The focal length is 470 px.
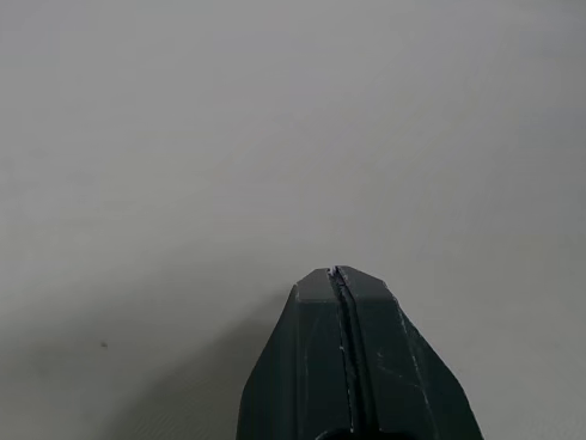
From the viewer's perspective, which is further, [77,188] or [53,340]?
[77,188]

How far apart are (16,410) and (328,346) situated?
0.067 metres

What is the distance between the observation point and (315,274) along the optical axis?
3.66 inches

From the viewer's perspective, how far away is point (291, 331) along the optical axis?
70 mm

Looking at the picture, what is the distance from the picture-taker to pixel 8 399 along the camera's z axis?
92 millimetres

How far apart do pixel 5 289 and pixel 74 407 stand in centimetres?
4.1

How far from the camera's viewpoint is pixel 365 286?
0.082 meters

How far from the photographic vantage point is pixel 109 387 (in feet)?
0.308

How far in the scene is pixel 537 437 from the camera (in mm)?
89

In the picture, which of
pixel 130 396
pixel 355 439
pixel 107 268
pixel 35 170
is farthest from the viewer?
pixel 35 170

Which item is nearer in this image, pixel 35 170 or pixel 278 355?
pixel 278 355

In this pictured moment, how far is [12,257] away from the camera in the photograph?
4.80 inches

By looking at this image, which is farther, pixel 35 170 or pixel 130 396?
pixel 35 170

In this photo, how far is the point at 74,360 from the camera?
3.88 inches

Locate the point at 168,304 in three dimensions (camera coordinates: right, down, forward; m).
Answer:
(-0.029, 0.020, 0.110)

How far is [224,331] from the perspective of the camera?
4.10 inches

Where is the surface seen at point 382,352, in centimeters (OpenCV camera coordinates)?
(1.2, 1.9, 6.5)

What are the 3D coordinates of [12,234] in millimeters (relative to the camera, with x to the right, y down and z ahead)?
(-77, 4, 128)

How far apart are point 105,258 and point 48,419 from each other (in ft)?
0.142

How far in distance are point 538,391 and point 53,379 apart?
0.331 feet

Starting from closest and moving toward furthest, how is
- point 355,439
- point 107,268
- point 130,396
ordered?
point 355,439 → point 130,396 → point 107,268

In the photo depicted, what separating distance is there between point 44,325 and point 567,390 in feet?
0.378

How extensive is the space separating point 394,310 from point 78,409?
0.065m
